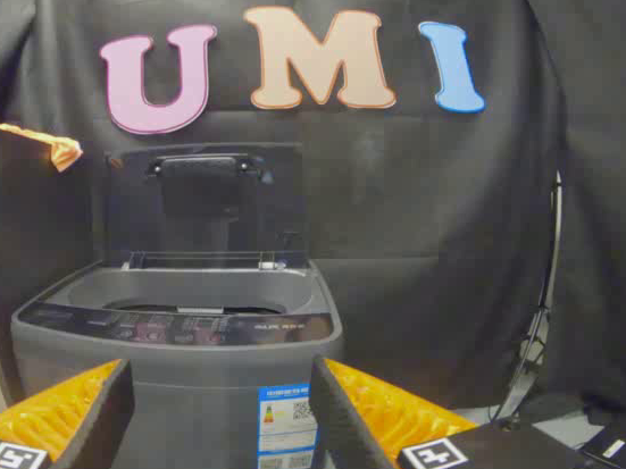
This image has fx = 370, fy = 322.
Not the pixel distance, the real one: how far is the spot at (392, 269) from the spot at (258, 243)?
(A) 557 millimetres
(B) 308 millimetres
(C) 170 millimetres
(B) 308 millimetres

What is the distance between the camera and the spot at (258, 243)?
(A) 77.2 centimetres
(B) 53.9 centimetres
(A) 77.2 centimetres

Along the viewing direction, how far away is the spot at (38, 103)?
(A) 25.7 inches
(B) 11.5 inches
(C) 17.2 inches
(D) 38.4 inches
(A) 25.7 inches

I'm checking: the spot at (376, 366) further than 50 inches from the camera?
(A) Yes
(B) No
(B) No

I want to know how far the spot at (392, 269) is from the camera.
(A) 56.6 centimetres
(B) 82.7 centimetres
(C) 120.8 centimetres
(B) 82.7 centimetres

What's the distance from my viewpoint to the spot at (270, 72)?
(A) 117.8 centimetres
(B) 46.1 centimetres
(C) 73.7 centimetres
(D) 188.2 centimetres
(C) 73.7 centimetres

